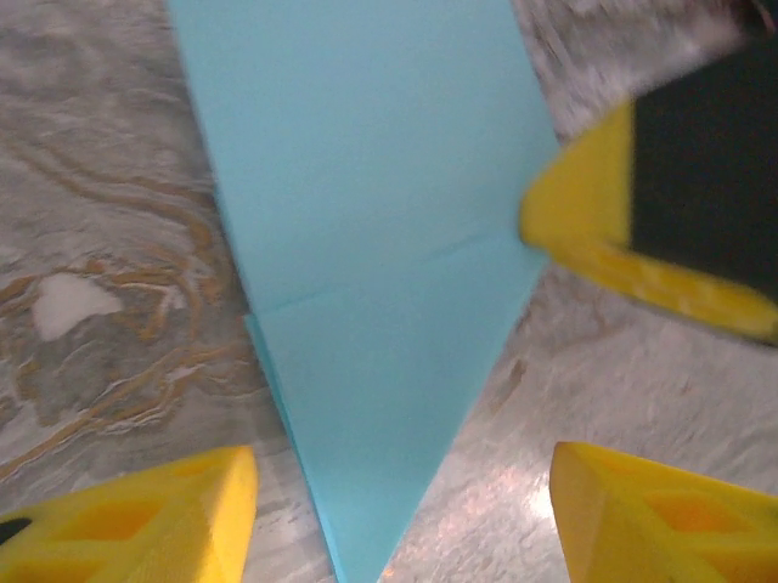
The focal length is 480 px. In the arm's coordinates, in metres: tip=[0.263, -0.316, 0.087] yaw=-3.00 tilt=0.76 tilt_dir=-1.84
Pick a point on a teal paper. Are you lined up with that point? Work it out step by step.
Teal paper: at (379, 134)
Going straight down, the gripper lands at: (346, 451)
Error right in the image ≈ 0.006 m
Error up in the image ≈ 0.094 m
Image right, in the arm's axes = (cos(yaw), sin(yaw)) = (cos(-3.00), sin(-3.00)) = (-0.990, -0.141)
Image up, in the arm's axes = (-sin(yaw), cos(yaw)) = (0.141, -0.990)
Move = error right × image right + error up × image up = 0.006 × (-0.990, -0.141) + 0.094 × (0.141, -0.990) = (0.007, -0.094) m
Goal = tip + move = (0.263, -0.316) + (0.007, -0.094) = (0.270, -0.410) m
Distance to move = √(0.007² + (-0.094)²) = 0.094 m
Lined up (within 0.02 m)? 0.094 ≥ 0.02, so no
